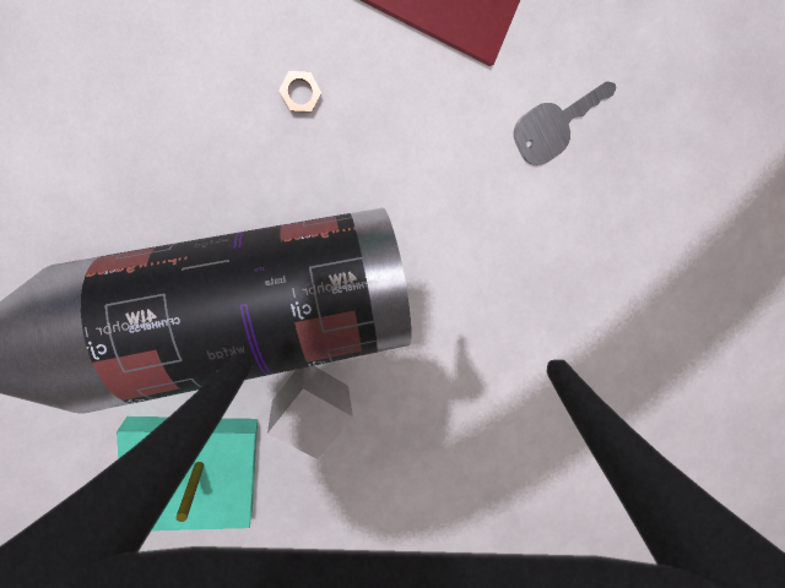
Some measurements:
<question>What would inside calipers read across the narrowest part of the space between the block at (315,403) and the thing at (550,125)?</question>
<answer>6.3 inches</answer>
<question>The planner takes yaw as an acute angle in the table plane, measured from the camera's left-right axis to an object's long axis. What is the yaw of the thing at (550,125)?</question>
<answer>33°</answer>
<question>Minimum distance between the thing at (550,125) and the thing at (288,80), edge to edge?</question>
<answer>3.9 inches</answer>
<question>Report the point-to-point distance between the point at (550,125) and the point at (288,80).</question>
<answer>5.1 inches</answer>
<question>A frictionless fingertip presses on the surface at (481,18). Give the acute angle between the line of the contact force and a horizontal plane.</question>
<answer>90°</answer>
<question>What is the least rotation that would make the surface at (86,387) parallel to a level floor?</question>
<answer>18°</answer>
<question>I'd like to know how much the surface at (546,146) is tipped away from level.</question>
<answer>0°</answer>
